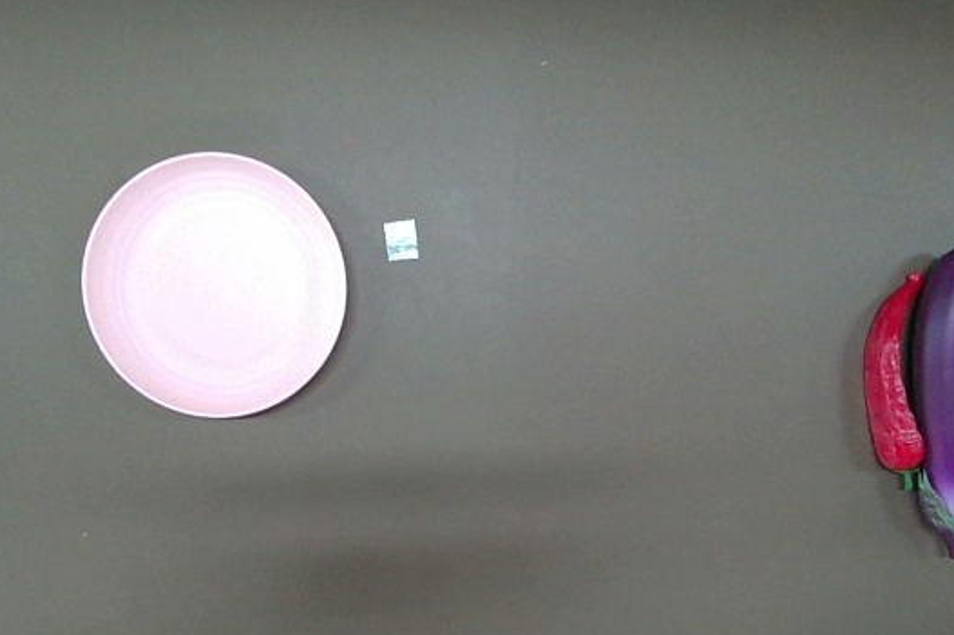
Which side of the long glossy purple eggplant at pixel [951, 297] would you tap to send it toward the middle of the picture, right or left?
Answer: Right.
If a divider were set up midway between the small pale scrap at pixel [399, 232] and the long glossy purple eggplant at pixel [951, 297], which compartment would the long glossy purple eggplant at pixel [951, 297] end up in, from the camera's view: right or left?
Answer: Right.
If you push the pink plate at pixel [214, 268] toward the centre of the photo, on which side of it are you, left or right?
Answer: Left.
